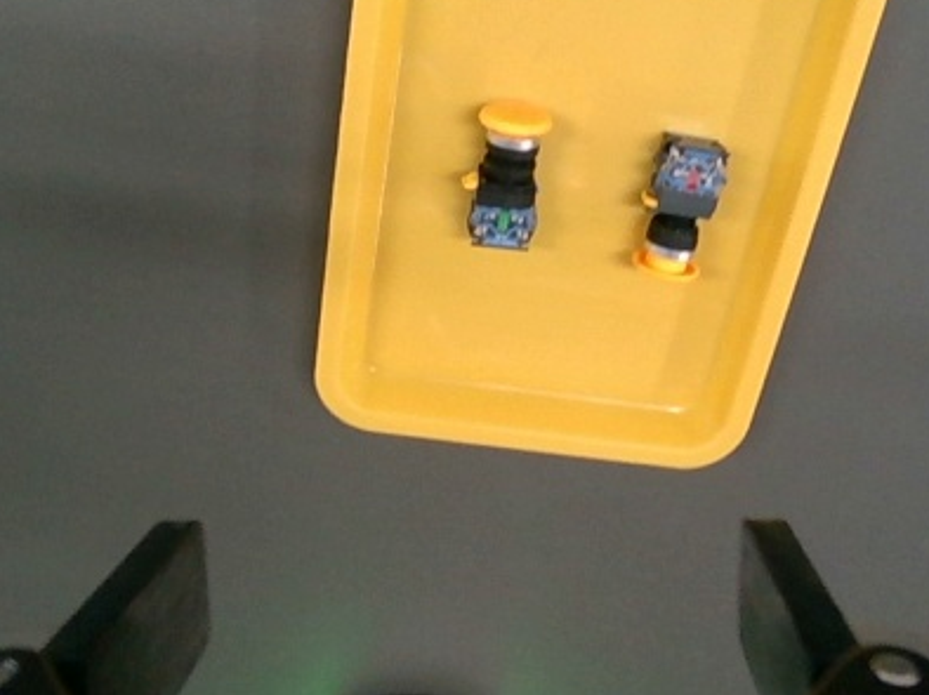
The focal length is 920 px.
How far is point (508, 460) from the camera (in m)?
0.60
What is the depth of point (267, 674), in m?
0.66
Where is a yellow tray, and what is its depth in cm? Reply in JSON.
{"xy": [642, 10], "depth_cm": 48.8}
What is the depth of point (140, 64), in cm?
49.2
